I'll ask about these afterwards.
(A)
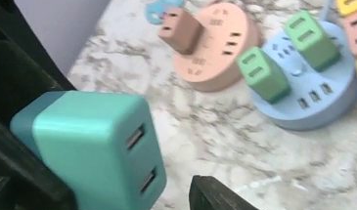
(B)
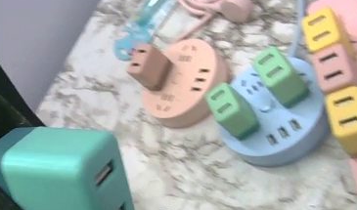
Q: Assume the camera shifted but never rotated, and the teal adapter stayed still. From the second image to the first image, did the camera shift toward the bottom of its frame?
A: yes
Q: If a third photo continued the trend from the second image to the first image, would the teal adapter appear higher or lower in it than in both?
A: higher
